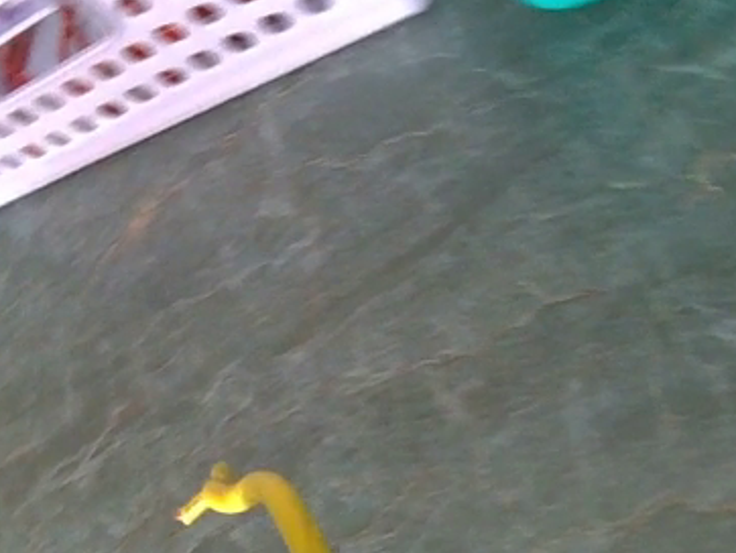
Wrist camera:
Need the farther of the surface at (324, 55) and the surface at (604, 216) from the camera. The surface at (324, 55)
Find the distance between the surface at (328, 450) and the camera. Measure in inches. Approximately 8.0 inches
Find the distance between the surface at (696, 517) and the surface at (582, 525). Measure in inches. Approximately 0.9 inches
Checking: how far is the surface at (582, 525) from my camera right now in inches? Approximately 6.3 inches
